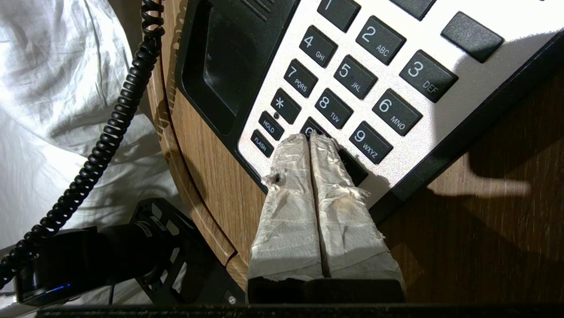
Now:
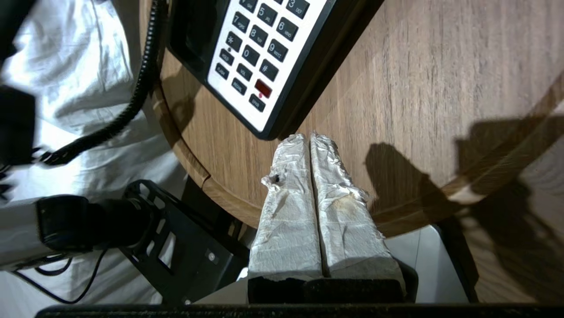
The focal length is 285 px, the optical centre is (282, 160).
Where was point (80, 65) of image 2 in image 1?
[75, 76]
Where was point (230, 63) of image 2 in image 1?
[276, 137]
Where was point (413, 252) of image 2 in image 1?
hidden
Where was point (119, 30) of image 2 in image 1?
[120, 35]
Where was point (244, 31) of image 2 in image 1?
[305, 94]
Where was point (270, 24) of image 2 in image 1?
[361, 96]
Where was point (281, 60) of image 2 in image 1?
[377, 162]
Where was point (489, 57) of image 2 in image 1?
out of view
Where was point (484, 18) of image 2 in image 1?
out of view
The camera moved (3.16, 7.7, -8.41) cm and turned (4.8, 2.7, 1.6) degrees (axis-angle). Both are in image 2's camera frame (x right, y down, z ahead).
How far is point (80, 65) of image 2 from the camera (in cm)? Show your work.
Match in image 1: (75, 76)
Lens distortion: small
With the camera's turn undone = (75, 76) rotated by (-4.8, -2.7, -1.6) degrees = (56, 105)
Parallax in y = 105 − 65 = 40 px
Pixels from centre = 105 − 160 = -55 px
Depth = (focal length × move down − pixels from centre × move ahead) / parallax = (285 × 7.7 − (-55) × (-8.41)) / 40 = (2194.5 − 462.55) / 40 = 1731.95 / 40 = 43.3 cm
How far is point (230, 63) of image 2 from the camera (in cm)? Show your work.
Match in image 1: (276, 137)
Lens distortion: small
With the camera's turn undone = (276, 137) rotated by (-4.8, -2.7, -1.6) degrees = (262, 161)
Parallax in y = 161 − 63 = 98 px
Pixels from centre = 161 − 160 = 1 px
Depth = (focal length × move down − pixels from centre × move ahead) / parallax = (285 × 7.7 − 1 × (-8.41)) / 98 = (2194.5 − (-8.41)) / 98 = 2202.91 / 98 = 22.5 cm
